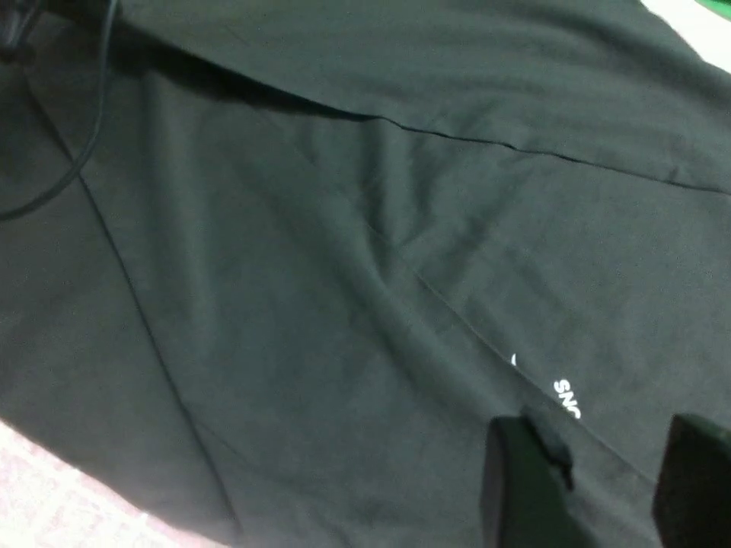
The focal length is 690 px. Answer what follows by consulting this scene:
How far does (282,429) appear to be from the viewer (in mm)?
391

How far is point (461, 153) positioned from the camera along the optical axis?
0.483 metres

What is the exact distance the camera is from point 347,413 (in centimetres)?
39.7

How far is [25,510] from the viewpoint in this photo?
368 millimetres

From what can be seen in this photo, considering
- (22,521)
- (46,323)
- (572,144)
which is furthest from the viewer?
(572,144)

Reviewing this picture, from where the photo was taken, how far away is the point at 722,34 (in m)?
0.544

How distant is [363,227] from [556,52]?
8.23 inches

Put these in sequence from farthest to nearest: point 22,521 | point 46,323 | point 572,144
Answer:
1. point 572,144
2. point 46,323
3. point 22,521

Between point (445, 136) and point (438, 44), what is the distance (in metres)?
0.086

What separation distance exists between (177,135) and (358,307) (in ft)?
0.599

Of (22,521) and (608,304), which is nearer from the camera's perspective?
(22,521)

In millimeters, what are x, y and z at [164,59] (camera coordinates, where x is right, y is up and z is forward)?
(-149, 159, 514)

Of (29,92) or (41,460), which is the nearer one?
(41,460)

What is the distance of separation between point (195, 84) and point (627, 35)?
0.322 meters

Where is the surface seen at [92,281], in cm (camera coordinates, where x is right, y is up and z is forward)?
(-17.2, -0.5, 43.1)

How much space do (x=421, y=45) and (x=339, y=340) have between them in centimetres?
24.7

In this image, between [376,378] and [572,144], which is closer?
[376,378]

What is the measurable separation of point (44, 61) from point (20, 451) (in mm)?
293

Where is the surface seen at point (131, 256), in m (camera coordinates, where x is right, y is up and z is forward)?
(-0.150, 0.011, 0.439)

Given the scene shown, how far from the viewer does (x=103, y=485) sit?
37.5 cm

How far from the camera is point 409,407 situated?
40.0 centimetres

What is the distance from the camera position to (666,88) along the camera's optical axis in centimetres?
51.7

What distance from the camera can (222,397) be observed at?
0.398 metres
